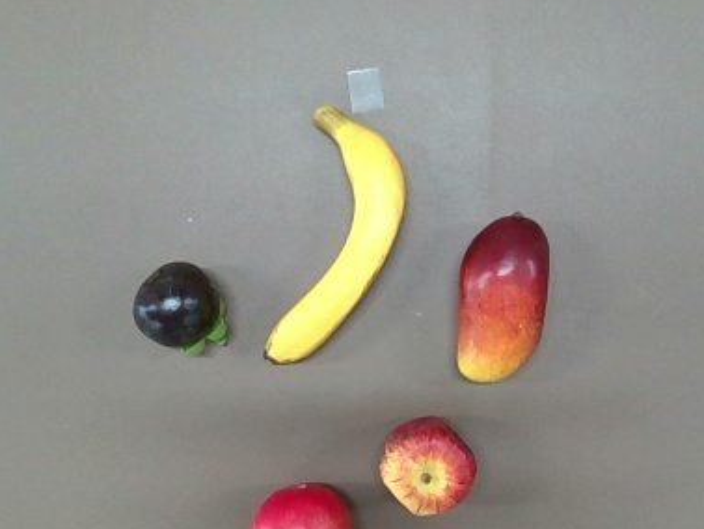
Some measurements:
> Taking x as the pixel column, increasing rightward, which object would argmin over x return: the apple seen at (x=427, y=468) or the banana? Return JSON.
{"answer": "the banana"}
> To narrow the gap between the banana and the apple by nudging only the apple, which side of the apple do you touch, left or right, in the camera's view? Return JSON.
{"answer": "right"}
